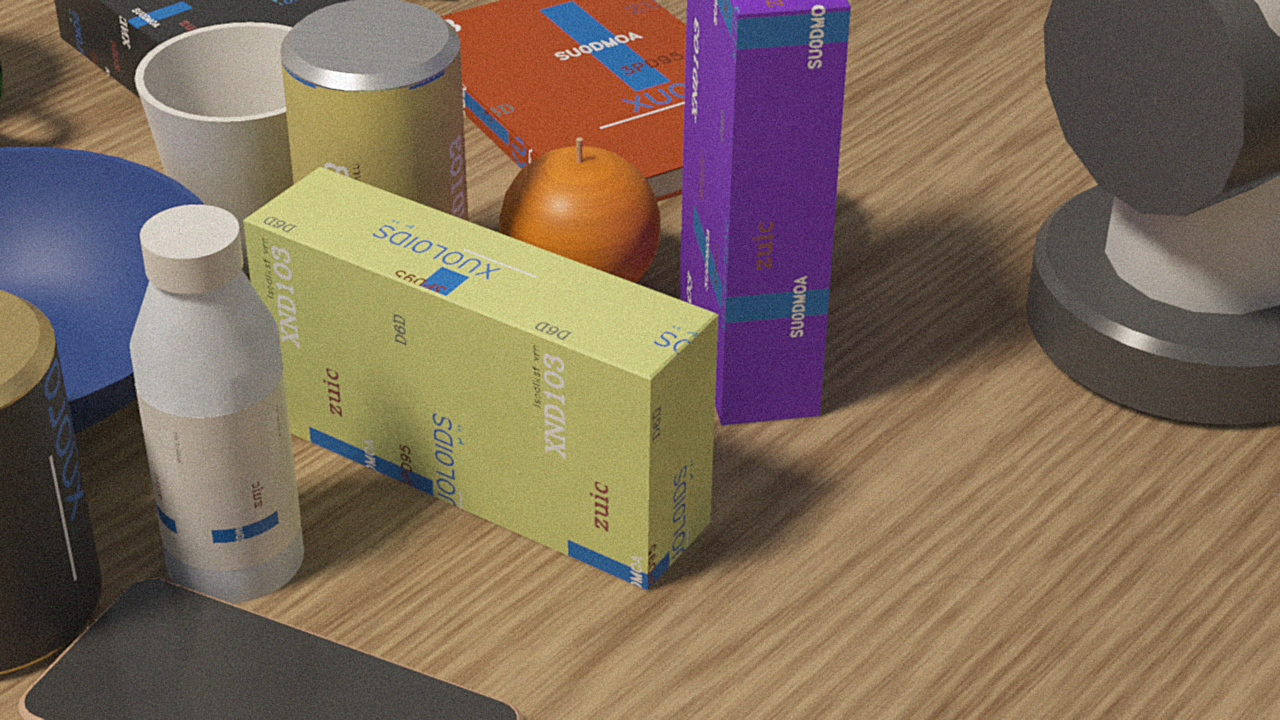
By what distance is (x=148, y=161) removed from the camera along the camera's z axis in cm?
94.7

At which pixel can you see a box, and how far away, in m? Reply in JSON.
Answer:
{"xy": [763, 193], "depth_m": 0.741}

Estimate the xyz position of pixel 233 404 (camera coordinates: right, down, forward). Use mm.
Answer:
(-128, 14, 675)

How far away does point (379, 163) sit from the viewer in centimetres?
78.3

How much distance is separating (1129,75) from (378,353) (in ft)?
0.922

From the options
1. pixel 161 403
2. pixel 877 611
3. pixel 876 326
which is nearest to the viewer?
pixel 161 403

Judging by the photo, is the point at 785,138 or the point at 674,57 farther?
the point at 674,57

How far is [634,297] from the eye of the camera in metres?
0.709

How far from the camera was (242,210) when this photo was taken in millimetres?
855

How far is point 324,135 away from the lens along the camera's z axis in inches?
30.70

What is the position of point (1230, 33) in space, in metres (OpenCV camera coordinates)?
(0.195, -0.108, 0.709)

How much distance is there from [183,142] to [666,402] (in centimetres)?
25.5

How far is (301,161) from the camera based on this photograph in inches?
31.39

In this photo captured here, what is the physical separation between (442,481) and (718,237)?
13.2 cm

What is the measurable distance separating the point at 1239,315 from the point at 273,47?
40.1cm

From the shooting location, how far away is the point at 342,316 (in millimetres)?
742

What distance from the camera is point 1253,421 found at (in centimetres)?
79.9

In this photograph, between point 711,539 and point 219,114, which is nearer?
point 711,539
